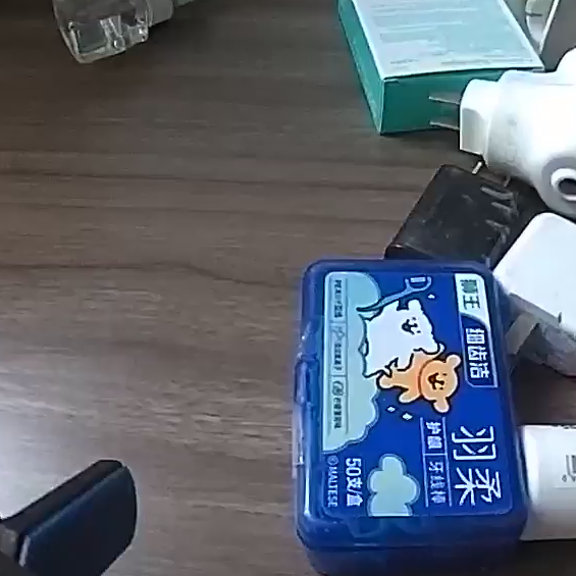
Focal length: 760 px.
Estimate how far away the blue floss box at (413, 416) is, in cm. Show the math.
True size ~ 5.9 cm
Endpoints: (293, 419), (515, 415)
Size in the image = sqrt((515 - 293)**2 + (419 - 415)**2) = 222 px
Depth = focal length * true size / size in the image = 760 * 5.9 / 222 = 20.2 cm
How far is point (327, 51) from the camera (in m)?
0.347
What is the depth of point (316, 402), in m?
0.200
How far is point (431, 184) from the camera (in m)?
0.271
